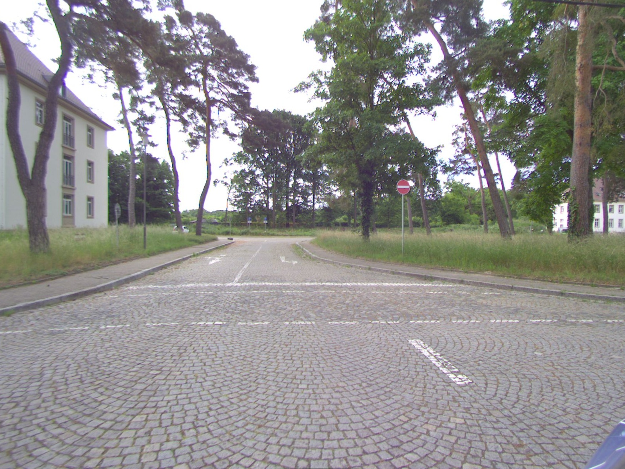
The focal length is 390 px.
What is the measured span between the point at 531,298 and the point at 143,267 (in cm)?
1165

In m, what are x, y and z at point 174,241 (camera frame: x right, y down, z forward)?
(-8.72, 0.43, 24.82)

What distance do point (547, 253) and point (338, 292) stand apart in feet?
24.1

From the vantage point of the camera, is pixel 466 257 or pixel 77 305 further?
pixel 466 257

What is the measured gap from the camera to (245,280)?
10.8 m

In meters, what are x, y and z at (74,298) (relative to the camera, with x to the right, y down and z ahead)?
(-5.21, 1.35, 8.63)

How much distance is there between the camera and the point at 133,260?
1541 centimetres

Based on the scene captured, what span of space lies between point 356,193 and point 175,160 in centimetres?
2656

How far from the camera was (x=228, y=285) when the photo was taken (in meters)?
10.0

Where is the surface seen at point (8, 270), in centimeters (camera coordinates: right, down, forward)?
(-789, 90, 1027)

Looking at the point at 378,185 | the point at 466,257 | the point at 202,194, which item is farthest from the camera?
the point at 202,194

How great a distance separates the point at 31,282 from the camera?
967cm

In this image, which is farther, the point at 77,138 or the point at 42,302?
the point at 77,138

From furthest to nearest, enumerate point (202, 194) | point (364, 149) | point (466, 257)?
1. point (202, 194)
2. point (364, 149)
3. point (466, 257)

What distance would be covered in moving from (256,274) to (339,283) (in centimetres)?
308

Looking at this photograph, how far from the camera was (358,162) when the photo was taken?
1985cm

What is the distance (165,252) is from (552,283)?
17.0m

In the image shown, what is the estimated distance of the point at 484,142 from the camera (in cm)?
2273

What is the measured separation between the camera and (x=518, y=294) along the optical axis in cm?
910

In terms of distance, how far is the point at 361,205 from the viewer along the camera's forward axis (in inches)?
837

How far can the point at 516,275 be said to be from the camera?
11522 millimetres

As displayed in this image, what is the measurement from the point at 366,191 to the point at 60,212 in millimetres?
29048

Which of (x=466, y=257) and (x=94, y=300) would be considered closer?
(x=94, y=300)
